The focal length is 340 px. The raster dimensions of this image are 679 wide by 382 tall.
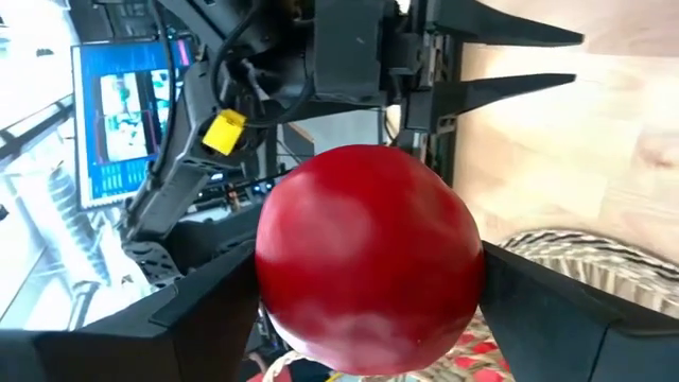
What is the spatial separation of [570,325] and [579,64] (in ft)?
0.97

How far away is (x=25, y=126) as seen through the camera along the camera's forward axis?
3.17 meters

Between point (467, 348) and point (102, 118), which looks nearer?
point (467, 348)

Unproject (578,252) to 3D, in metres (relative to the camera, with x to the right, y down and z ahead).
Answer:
(0.222, 0.054, 0.320)

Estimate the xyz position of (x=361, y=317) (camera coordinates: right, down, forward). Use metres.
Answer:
(0.005, 0.029, 0.082)

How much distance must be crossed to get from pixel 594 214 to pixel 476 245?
0.28 meters

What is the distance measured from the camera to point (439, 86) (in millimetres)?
196

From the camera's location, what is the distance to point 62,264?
375.2cm

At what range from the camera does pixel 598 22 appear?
0.26 metres

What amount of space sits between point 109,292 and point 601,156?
4.98 metres

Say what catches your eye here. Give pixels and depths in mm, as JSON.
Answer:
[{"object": "red apple", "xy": [369, 260], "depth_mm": 80}]

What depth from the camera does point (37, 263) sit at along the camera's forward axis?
3.59 m

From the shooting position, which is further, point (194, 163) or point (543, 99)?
point (543, 99)

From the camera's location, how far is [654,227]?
0.861ft

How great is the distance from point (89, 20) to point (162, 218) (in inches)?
157.23

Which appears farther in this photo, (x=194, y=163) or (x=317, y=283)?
(x=194, y=163)

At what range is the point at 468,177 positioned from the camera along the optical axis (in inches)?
17.45

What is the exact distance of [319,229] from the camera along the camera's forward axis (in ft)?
0.27
